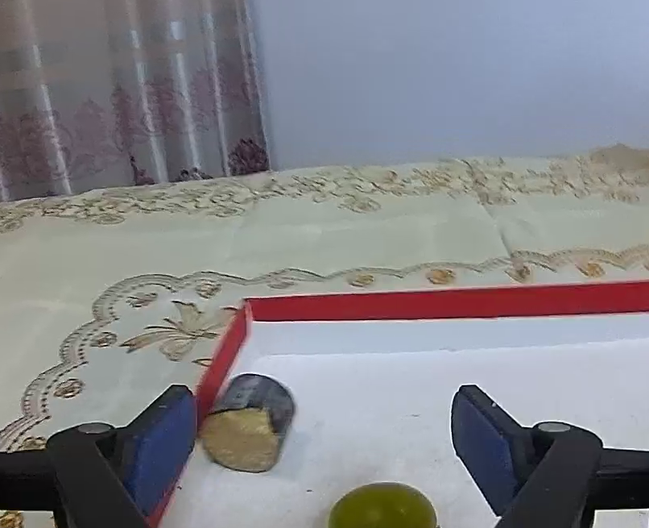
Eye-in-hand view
the point at (x=160, y=43) vs the point at (x=93, y=144) nearer: the point at (x=93, y=144)
depth of the point at (x=160, y=35): 1117 millimeters
range the point at (x=33, y=388) to the point at (x=93, y=144): 756 millimeters
less depth (the point at (x=531, y=14) vs the point at (x=643, y=193)): the point at (x=643, y=193)
the point at (x=111, y=31) minus the point at (x=33, y=388) depth: 688 millimeters
the point at (x=160, y=43) to the point at (x=643, y=193) straight line: 963 millimeters
